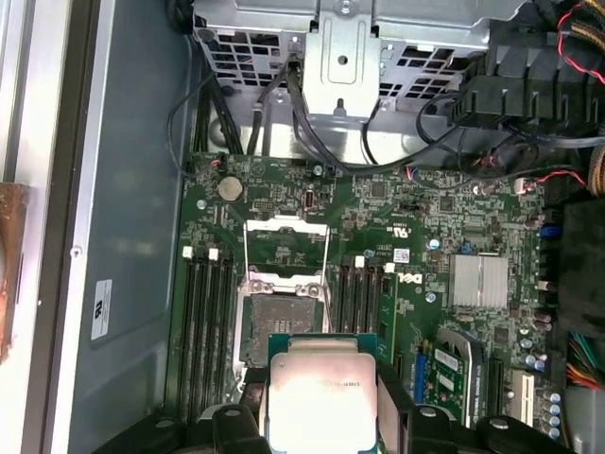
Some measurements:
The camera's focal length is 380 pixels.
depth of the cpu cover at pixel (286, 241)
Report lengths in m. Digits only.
0.310
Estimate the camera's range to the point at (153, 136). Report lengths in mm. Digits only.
249
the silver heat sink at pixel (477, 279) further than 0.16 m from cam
yes
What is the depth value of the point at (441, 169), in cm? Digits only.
32.0
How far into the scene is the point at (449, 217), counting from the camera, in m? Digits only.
0.314
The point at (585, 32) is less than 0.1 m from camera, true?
no
